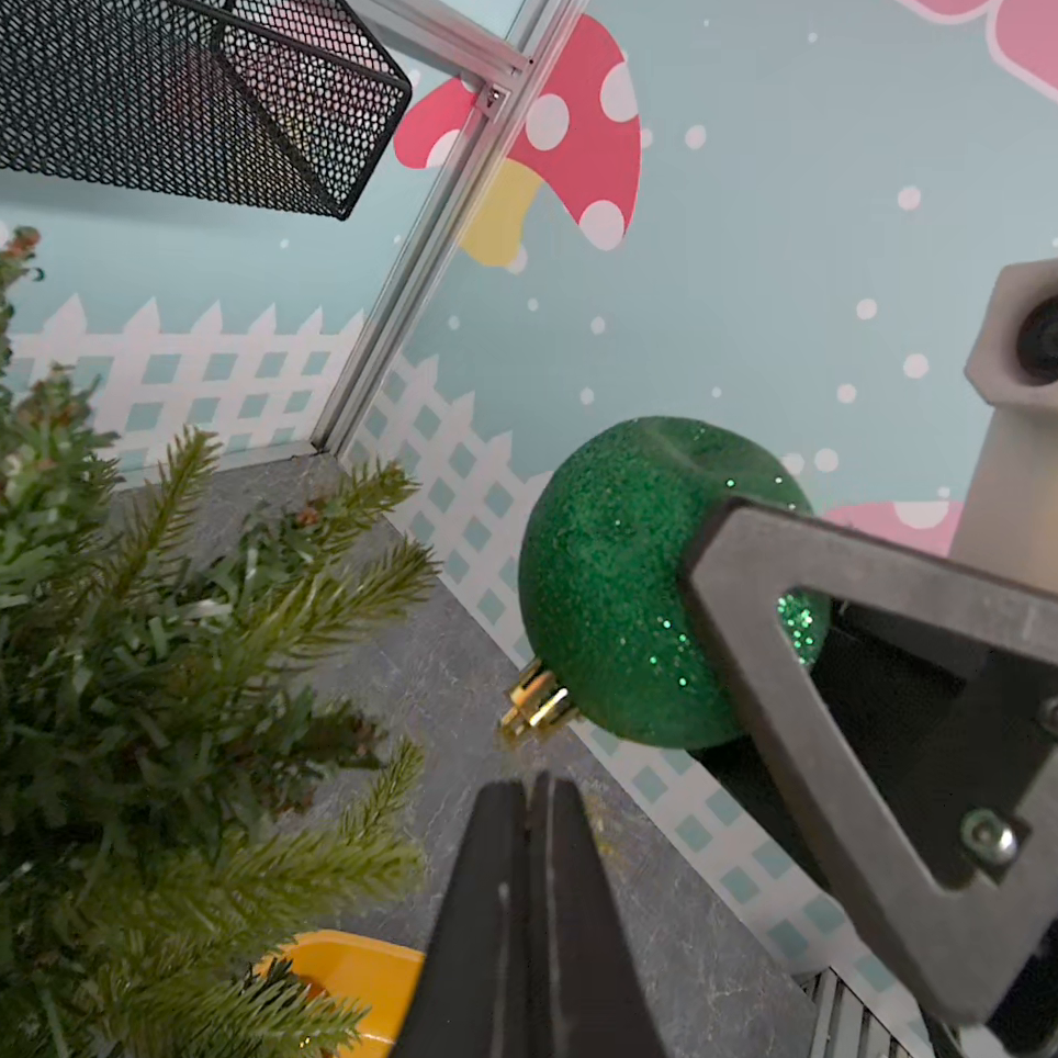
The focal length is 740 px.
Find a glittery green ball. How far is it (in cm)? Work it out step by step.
Position in the image: (619, 582)
Opposite edges: (603, 726), (699, 422)
Size in pixels = sqrt((699 - 603)^2 + (726 - 422)^2) = 319 px
Real size ≈ 5.5 cm
Distance = focal length * real size / size in pixels = 740 * 5.5 / 319 = 12.8 cm
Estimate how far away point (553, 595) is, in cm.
12.8
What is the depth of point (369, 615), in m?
0.158
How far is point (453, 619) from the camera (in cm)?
76.5
